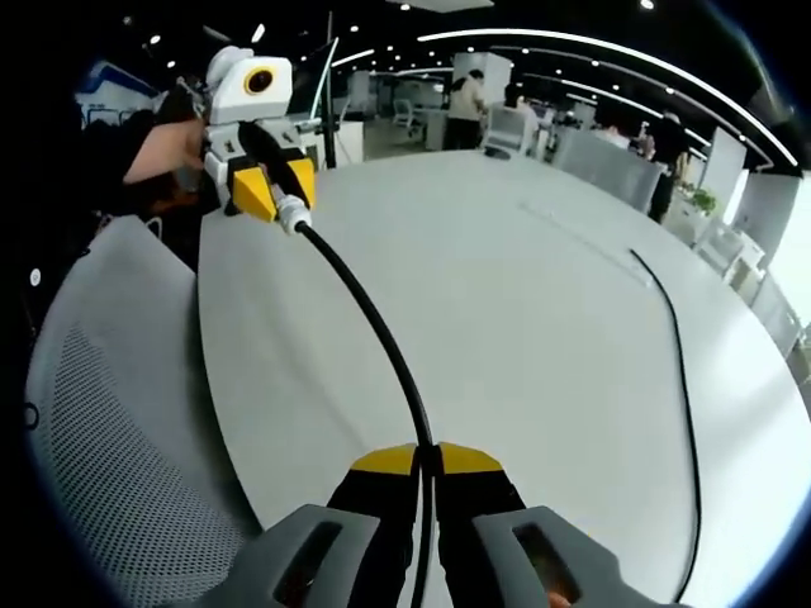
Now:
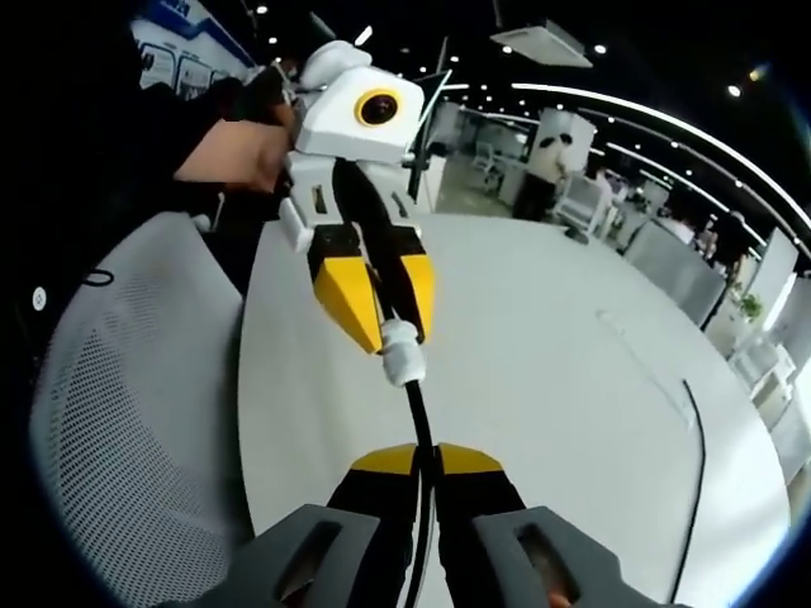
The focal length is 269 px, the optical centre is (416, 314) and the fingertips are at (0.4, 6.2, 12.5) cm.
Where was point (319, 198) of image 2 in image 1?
[230, 146]
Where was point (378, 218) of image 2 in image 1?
[271, 147]
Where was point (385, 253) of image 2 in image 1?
[278, 166]
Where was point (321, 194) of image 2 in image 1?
[230, 144]
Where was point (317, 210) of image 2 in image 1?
[228, 151]
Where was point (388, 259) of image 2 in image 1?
[280, 168]
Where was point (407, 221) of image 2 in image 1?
[293, 144]
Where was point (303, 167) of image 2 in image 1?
[217, 132]
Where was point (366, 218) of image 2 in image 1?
[264, 150]
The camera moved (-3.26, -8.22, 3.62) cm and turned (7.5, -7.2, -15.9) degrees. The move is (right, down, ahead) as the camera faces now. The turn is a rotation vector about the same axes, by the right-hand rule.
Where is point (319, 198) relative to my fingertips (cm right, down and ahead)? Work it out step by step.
Match in image 1: (230, 146)
Lens distortion: too large to triangulate
Estimated depth ≈ 14.4 cm
Right of the camera ≈ -5.8 cm
Down from the camera ≈ -7.1 cm
From the fingertips = (right, down, depth) − fingertips = (-5.8, -7.1, 14.4) − (0.4, 6.2, 12.5) = (-6.2, -13.3, 1.9) cm
Between the fingers? no
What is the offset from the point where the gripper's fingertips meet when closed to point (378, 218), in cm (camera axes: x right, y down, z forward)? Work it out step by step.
Match in image 1: (271, 147)
Lens distortion: too large to triangulate
Estimated depth ≈ 15.9 cm
Right of the camera ≈ -2.4 cm
Down from the camera ≈ -6.0 cm
From the fingertips = (right, down, depth) − fingertips = (-2.4, -6.0, 15.9) − (0.4, 6.2, 12.5) = (-2.8, -12.2, 3.4) cm
Between the fingers? no
